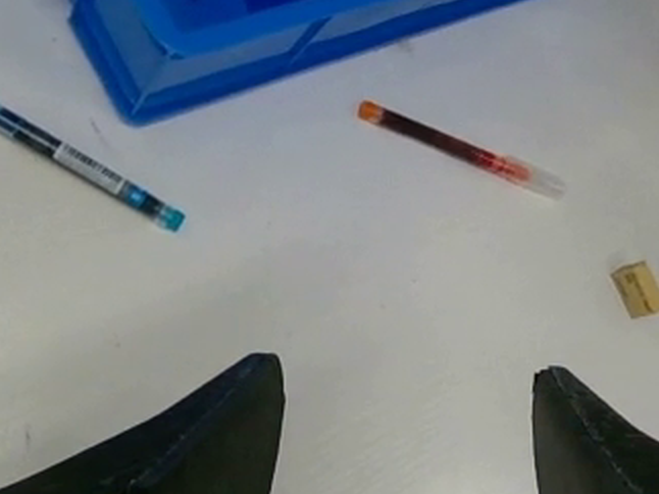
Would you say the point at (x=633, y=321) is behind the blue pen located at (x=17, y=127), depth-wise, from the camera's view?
yes

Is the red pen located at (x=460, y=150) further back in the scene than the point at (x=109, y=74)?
yes

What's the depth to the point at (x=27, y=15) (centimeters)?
37.6 centimeters

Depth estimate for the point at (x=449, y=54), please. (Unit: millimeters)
479 millimeters

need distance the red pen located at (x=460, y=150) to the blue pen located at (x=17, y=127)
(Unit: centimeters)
22.8 centimeters

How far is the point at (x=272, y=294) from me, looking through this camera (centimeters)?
39.1 centimeters

